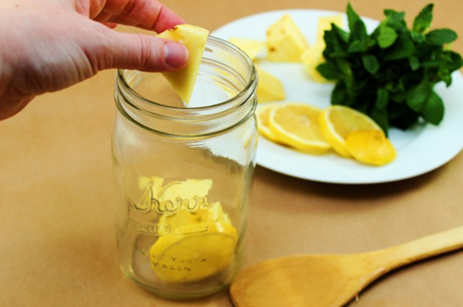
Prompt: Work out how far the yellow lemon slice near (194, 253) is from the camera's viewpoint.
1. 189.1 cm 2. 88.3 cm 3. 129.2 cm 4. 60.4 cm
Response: 4.

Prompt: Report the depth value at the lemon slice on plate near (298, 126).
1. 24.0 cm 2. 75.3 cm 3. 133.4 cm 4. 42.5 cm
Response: 2.

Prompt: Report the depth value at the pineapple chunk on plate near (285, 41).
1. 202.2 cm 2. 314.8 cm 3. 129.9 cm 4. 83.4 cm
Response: 4.

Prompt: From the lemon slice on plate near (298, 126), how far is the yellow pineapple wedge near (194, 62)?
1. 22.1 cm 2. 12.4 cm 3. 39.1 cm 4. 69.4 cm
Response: 1.

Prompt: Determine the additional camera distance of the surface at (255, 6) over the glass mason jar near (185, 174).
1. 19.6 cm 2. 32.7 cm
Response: 2.

